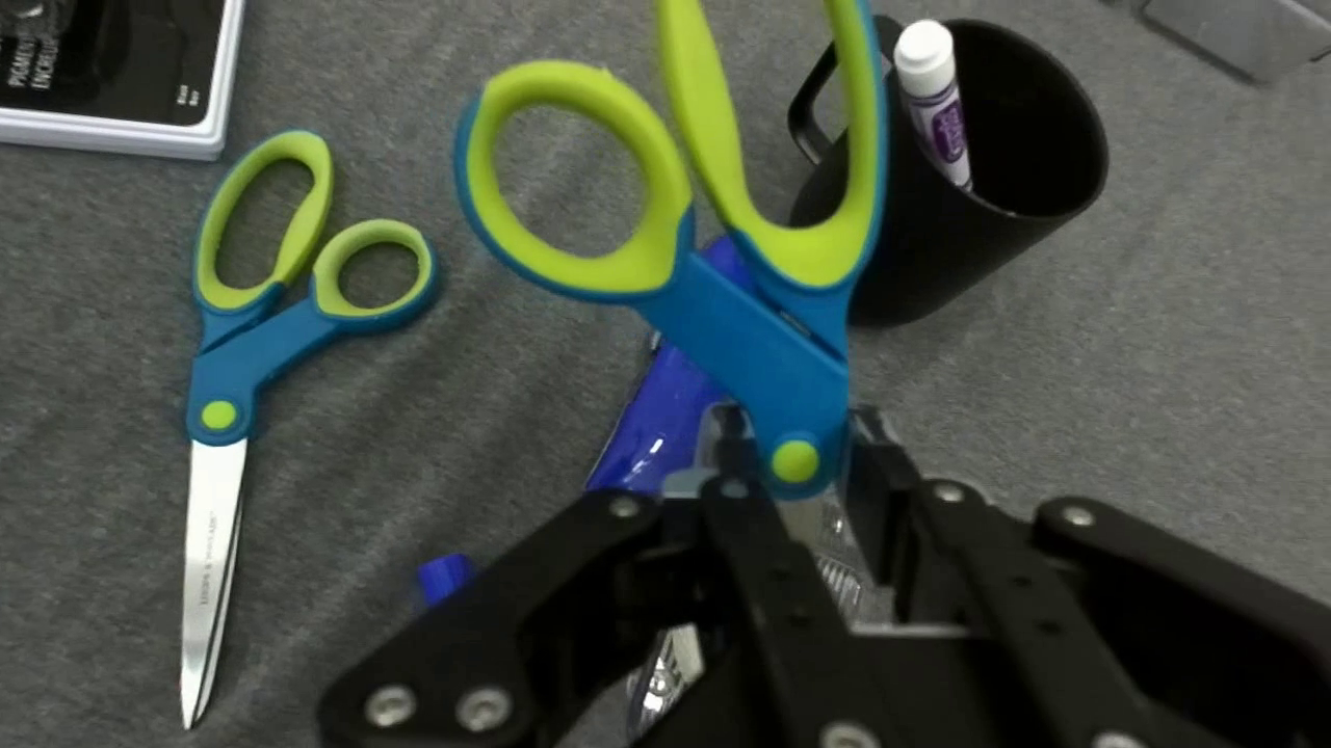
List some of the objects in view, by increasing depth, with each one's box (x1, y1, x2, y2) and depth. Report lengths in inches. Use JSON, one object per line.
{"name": "white glue stick", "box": [893, 20, 972, 190], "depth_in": 8.1}
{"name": "clear plastic container", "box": [627, 420, 890, 738], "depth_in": 10.2}
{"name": "blue tube", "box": [585, 235, 753, 493], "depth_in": 11.1}
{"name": "black mug", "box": [788, 20, 1108, 325], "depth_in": 11.4}

